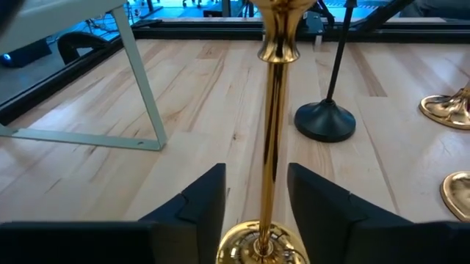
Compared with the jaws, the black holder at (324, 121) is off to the right.
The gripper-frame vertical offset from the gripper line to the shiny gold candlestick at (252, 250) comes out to 7.8 centimeters down.
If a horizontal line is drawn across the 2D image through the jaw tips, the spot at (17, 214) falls below it.
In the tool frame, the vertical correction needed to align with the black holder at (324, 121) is 2.2 centimeters down.
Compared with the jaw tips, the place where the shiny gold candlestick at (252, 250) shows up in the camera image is lower.
